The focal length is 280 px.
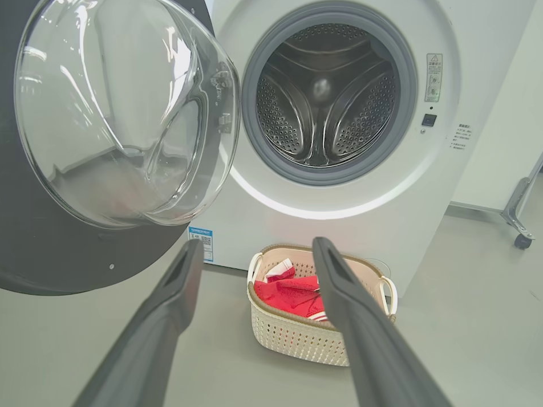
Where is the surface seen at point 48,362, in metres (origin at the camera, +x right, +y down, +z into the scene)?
(-0.356, 0.255, 0.399)

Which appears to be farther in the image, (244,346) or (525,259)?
(525,259)

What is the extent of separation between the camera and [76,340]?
441 mm

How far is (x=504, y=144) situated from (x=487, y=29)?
870 mm

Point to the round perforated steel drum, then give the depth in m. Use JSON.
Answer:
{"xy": [327, 106], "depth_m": 0.888}

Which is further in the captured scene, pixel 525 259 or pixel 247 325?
pixel 525 259

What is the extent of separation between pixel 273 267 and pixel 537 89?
3.760 feet

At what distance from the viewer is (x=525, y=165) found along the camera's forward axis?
3.752ft

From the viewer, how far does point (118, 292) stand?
1.785 ft

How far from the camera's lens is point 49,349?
1.360 ft

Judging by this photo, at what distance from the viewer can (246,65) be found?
547 mm

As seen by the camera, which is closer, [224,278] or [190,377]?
[190,377]

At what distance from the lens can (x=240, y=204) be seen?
0.68 meters

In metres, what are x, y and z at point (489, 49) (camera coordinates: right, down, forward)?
(0.363, -0.258, 0.481)

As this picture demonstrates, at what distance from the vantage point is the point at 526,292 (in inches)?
35.07

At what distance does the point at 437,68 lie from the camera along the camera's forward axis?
0.52m

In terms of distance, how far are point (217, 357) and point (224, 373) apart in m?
0.03

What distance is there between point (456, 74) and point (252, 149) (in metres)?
0.40
